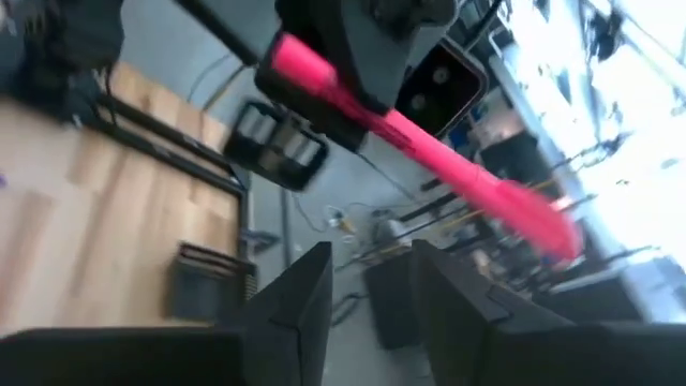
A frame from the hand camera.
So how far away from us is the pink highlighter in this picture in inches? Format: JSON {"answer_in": 4.2}
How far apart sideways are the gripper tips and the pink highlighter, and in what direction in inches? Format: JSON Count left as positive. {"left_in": -0.3}
